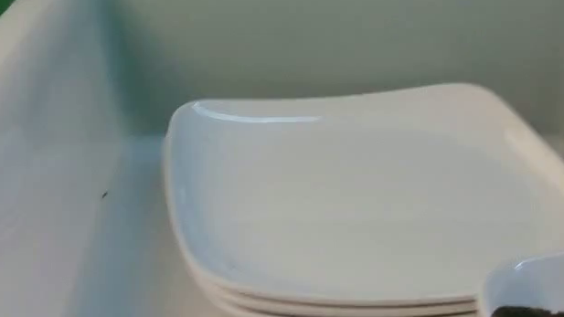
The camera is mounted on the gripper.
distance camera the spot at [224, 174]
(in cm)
It's 50.7 centimetres away.

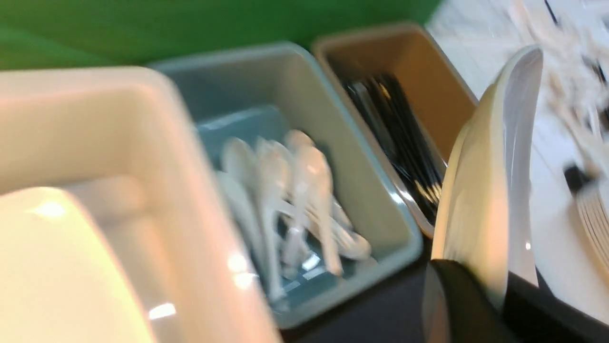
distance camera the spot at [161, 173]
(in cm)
It's 43.2 centimetres away.

